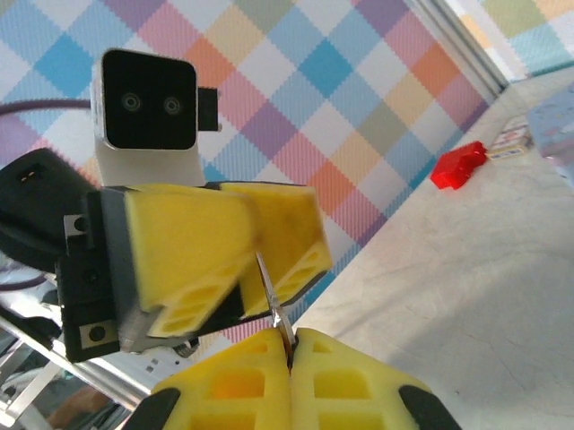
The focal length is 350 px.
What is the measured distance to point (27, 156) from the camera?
7.75 inches

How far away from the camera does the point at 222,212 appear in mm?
93

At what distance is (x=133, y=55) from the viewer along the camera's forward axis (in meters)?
0.151

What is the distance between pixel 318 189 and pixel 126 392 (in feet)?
1.658

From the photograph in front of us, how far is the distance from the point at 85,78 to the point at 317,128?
1.491 ft

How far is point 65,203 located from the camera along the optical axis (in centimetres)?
19.9

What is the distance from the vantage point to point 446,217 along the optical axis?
564 mm

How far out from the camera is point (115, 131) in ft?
0.505

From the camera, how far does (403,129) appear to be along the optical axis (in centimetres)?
76.9

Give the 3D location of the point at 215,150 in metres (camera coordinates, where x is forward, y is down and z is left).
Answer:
(0.708, -0.133, 0.135)

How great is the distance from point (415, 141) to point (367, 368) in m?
0.785

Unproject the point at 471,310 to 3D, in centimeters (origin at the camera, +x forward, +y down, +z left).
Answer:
(39.8, 10.7, -21.5)

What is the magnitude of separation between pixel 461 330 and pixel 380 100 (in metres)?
0.521

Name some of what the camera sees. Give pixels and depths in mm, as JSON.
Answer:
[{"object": "key", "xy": [275, 310], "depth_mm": 91}]

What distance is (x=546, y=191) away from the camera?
436 millimetres

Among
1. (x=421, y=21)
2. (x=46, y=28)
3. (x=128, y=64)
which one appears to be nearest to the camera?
(x=128, y=64)

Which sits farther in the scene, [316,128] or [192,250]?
[316,128]

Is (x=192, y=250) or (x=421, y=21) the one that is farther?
(x=421, y=21)
